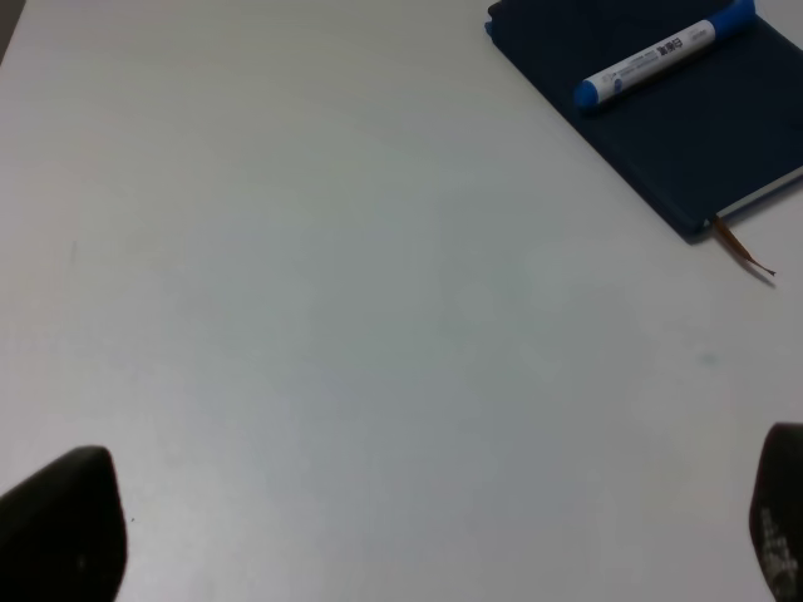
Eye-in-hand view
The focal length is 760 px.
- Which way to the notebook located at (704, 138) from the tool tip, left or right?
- Right.
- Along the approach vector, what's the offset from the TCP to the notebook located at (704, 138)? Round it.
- 35 cm.
